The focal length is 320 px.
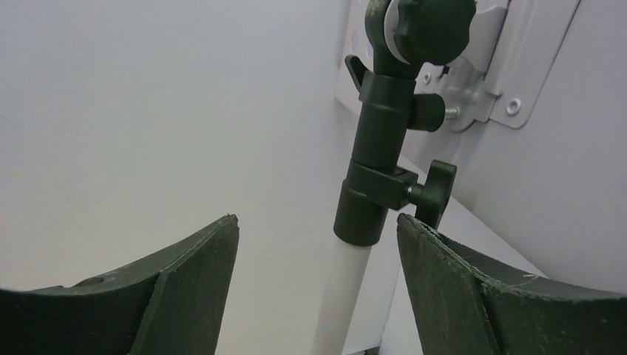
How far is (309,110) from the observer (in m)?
0.370

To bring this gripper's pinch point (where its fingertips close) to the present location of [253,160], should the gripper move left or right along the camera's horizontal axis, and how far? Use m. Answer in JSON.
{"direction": "left", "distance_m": 0.075}

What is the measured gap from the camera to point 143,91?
0.320 meters

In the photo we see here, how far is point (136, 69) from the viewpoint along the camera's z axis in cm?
31.1

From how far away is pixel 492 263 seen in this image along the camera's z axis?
0.289 ft

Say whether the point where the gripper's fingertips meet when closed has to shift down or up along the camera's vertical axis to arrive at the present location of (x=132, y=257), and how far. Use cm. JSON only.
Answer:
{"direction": "down", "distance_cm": 6.4}

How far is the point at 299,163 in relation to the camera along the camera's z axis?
1.283ft

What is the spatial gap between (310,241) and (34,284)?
328mm

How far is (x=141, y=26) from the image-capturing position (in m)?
0.299

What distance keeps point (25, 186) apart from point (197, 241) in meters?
0.342

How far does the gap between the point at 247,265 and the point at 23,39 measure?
32.5cm

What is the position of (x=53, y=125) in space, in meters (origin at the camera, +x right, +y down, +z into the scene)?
(-0.261, -0.056, 0.312)

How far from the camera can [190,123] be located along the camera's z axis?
34.3 centimetres

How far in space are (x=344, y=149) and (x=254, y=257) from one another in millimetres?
185

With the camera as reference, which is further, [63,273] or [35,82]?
[63,273]

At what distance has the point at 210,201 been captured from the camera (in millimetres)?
381

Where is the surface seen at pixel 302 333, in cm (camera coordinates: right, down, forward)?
(-2.7, 24.0, 50.6)

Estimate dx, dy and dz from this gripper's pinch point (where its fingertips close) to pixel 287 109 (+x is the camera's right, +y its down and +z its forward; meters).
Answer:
(-0.034, -0.108, 0.215)

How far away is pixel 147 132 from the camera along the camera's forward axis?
13.19 inches

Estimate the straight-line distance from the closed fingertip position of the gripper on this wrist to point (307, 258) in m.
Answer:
0.313

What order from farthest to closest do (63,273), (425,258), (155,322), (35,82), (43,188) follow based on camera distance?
(63,273) > (43,188) > (35,82) > (425,258) > (155,322)

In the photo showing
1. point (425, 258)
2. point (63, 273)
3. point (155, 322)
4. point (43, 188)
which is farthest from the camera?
point (63, 273)

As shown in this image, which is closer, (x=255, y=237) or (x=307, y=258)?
(x=255, y=237)

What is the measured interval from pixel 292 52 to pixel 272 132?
0.089 meters

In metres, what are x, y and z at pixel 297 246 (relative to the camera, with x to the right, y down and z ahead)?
(-0.030, 0.088, 0.437)

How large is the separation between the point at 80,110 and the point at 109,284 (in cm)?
32.2

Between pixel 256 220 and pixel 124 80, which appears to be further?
pixel 256 220
